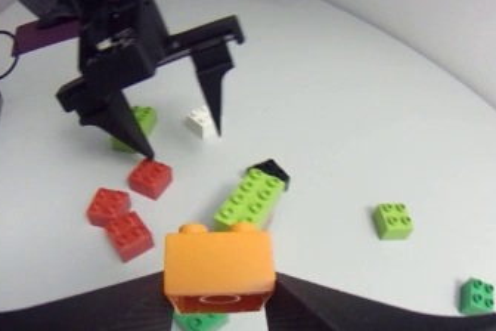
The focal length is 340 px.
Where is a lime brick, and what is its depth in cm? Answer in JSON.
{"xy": [390, 216], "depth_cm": 29.2}
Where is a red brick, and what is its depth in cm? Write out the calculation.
Pixel: (127, 231)
Opposite edges: (112, 245), (145, 226)
Apparent span = √((145 - 112)² + (245 - 226)²) = 38 px
Actual span ≈ 3.1 cm
Distance = focal length · actual span / apparent span = 340 · 3.1 / 38 = 27.7 cm
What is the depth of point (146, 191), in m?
0.31
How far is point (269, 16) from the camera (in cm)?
72.0
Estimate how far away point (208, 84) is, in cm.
25.2
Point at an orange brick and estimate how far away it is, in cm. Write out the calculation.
Pixel: (219, 278)
Opposite edges: (164, 271), (272, 265)
Apparent span = √((272 - 164)² + (271 - 265)²) = 108 px
Actual span ≈ 3.2 cm
Distance = focal length · actual span / apparent span = 340 · 3.2 / 108 = 10.1 cm
